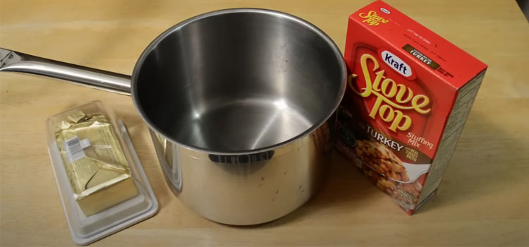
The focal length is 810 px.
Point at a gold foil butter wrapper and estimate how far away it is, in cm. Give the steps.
Pixel: (94, 160)
Edges: (73, 111), (112, 205)
Apparent size = √((112 − 73)² + (205 − 111)²) = 102 px
True size ≈ 10.7 cm
Depth = focal length × true size / apparent size = 810 × 10.7 / 102 = 85.0 cm
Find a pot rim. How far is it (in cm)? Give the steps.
Pixel: (223, 12)
Edges: (130, 84), (344, 71)
Apparent size = √((344 − 130)² + (84 − 71)²) = 214 px
True size ≈ 22.1 cm
Depth = focal length × true size / apparent size = 810 × 22.1 / 214 = 83.6 cm
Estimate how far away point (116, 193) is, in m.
0.832
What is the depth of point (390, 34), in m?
0.751
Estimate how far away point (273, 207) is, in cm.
79.7
